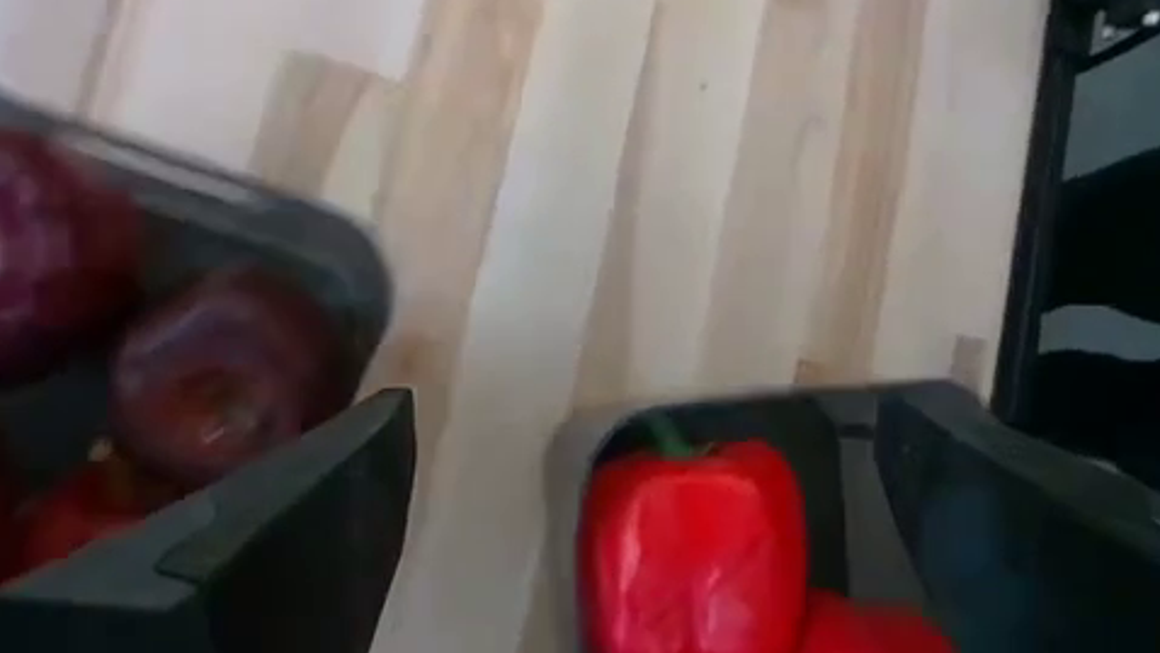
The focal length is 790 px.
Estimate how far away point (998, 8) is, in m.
0.359
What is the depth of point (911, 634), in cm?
24.4
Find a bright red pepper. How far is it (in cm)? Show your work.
Position in the image: (695, 569)
Opposite edges: (584, 583), (806, 568)
Size in the image = √((806 - 584)² + (583 - 568)²) = 223 px
Actual size ≈ 6.9 cm
Depth = focal length × actual size / size in the image = 790 × 6.9 / 223 = 24.4 cm
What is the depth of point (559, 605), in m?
0.295
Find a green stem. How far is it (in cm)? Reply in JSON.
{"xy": [673, 445], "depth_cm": 26.1}
